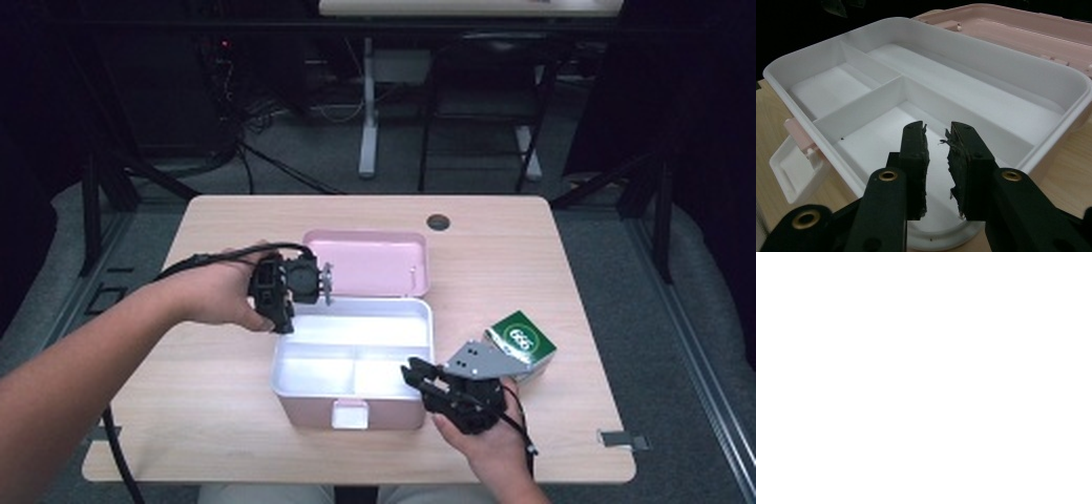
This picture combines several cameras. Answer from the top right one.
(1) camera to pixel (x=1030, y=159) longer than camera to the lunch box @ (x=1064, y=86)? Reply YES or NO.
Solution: NO
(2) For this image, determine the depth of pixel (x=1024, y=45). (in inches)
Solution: About 11.3 inches
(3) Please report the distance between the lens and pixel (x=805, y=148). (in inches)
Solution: About 4.9 inches
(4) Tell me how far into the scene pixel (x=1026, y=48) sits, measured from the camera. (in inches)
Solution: About 11.0 inches
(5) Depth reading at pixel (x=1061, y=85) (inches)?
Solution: About 6.3 inches
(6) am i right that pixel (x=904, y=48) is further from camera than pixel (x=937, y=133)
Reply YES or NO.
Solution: YES
